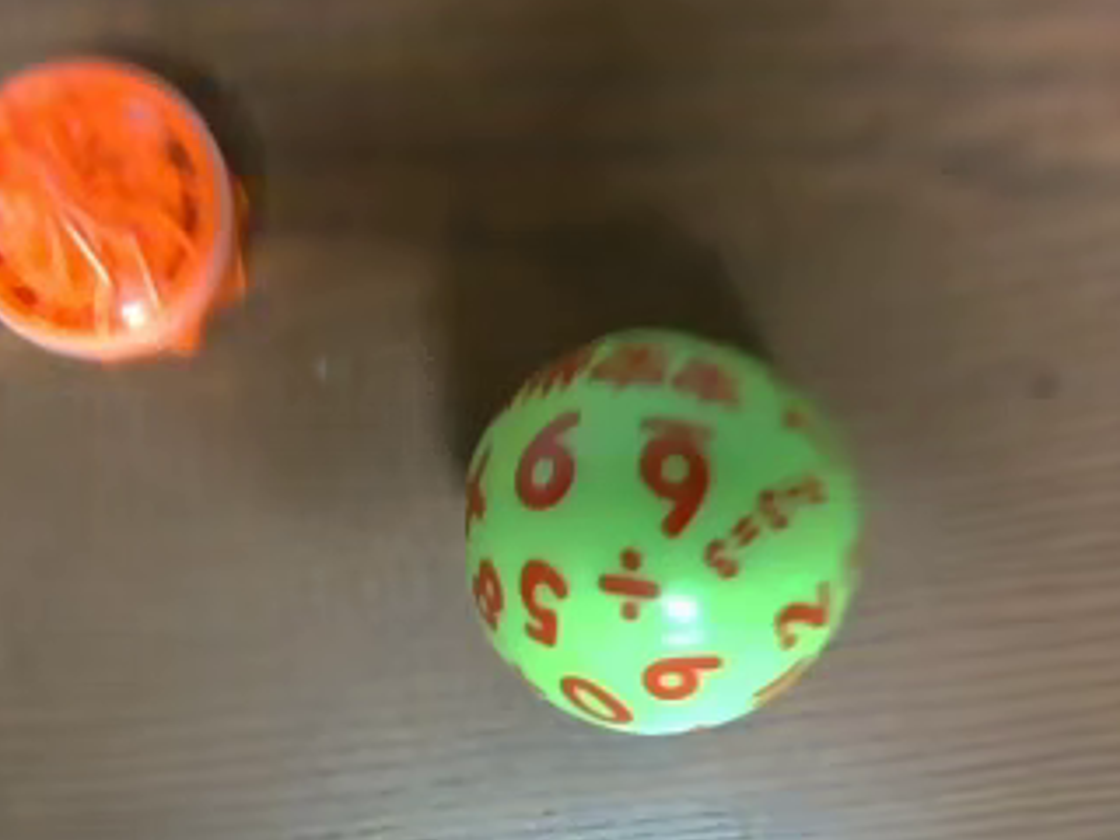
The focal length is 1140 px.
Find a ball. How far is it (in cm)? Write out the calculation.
Position in the image: (659, 498)
Edges: (663, 334), (663, 733)
Apparent size = 733 − 334 = 399 px
True size ≈ 6.2 cm
Depth = focal length × true size / apparent size = 1140 × 6.2 / 399 = 17.7 cm
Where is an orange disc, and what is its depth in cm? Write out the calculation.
Position in the image: (92, 190)
Edges: (94, 61), (94, 358)
Apparent size = 358 − 61 = 297 px
True size ≈ 5.3 cm
Depth = focal length × true size / apparent size = 1140 × 5.3 / 297 = 20.3 cm
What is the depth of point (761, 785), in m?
0.228
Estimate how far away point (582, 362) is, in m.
0.178
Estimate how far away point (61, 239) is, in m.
0.204
